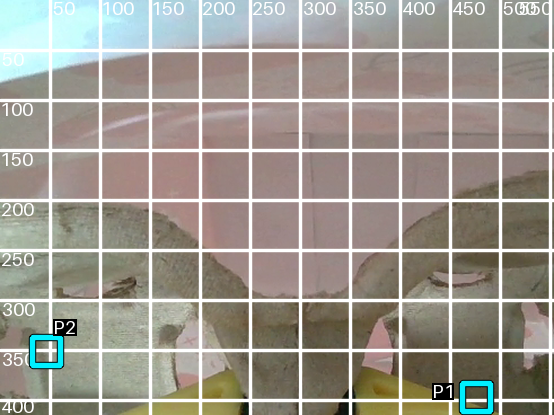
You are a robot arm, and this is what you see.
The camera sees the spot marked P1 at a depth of 4.3 inches.
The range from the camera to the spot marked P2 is 4.3 inches.
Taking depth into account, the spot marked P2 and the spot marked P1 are 4.3 inches apart.
